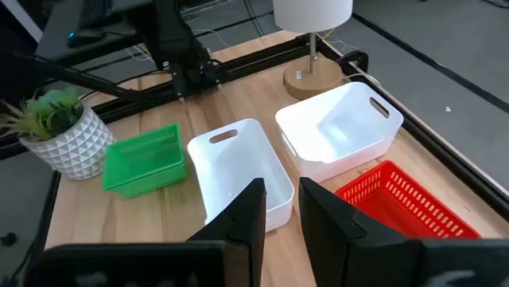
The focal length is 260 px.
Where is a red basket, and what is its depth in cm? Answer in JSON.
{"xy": [384, 192], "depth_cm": 43.8}
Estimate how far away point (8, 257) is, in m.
0.466
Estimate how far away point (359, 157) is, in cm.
45.5
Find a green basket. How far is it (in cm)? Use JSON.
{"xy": [144, 164], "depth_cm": 55.3}
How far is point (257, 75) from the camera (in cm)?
72.0
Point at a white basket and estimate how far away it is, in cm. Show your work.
Position in the image: (338, 134)
Endpoints: (326, 92), (358, 164)
Apparent size = √((358 - 326)² + (164 - 92)²) = 79 px
Physical size ≈ 15.5 cm
Distance = focal length × physical size / apparent size = 260 × 15.5 / 79 = 51.0 cm
